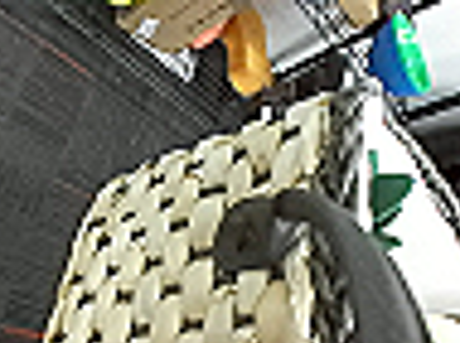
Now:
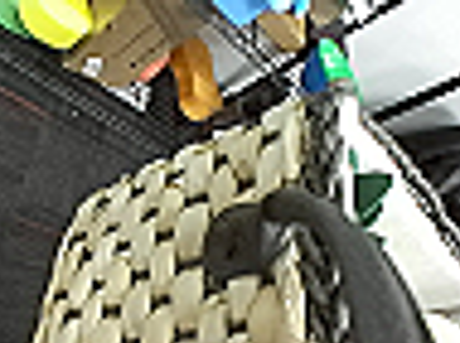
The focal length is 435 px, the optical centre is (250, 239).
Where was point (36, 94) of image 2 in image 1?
[84, 54]
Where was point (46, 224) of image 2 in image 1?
[85, 191]
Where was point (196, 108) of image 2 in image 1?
[245, 81]
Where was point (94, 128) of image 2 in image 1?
[138, 95]
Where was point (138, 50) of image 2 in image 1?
[198, 12]
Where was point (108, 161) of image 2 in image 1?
[150, 131]
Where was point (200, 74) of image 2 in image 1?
[253, 46]
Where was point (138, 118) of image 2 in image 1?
[185, 87]
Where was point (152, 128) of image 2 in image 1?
[200, 98]
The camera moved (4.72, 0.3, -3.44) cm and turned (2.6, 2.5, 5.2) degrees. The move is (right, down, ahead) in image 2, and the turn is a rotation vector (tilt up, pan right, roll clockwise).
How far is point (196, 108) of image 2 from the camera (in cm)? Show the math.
Same point in image 1: (245, 81)
Lens distortion: small
Without the rotation = (245, 81) rotated by (-2.6, -2.5, -5.2) degrees = (213, 105)
Parallax in x = 213 - 196 = 17 px
Pixels from centre = 213 - 250 = -37 px
Depth = (focal length * move right - pixels from centre * move ahead) / parallax = (435 * 4.72 - (-37) * (-3.44)) / 17 = (2053.2 - 127.28) / 17 = 1925.92 / 17 = 113.3 cm
